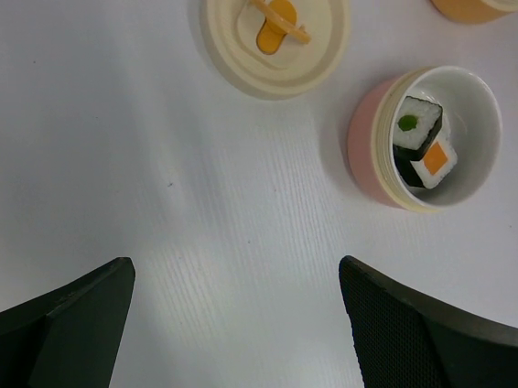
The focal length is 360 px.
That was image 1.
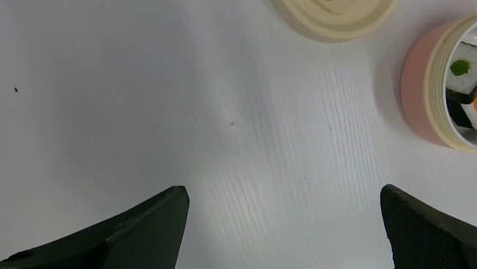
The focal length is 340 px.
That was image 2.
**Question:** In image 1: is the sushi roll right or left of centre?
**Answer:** Right

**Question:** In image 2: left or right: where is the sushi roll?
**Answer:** Right

